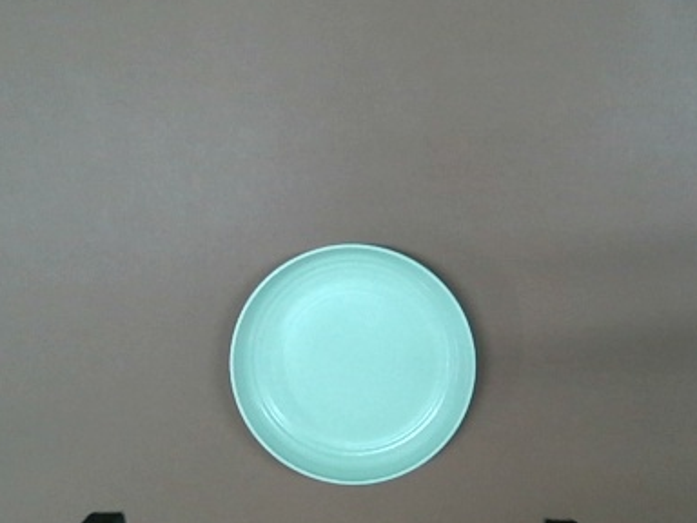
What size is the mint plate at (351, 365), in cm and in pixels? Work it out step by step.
Physical span ≈ 20.3 cm
Opposite edges: (229, 364), (476, 364)
Apparent span = 476 - 229 = 247 px
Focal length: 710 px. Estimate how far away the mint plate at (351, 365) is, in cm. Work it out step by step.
Distance = focal length * physical span / apparent span = 710 * 20.3 / 247 = 58.4 cm
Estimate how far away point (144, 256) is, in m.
0.586
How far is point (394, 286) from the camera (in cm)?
58.4
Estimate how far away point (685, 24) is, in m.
0.560
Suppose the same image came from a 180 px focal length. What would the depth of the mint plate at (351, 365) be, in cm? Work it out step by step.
Distance = focal length * physical span / apparent span = 180 * 20.3 / 247 = 14.8 cm
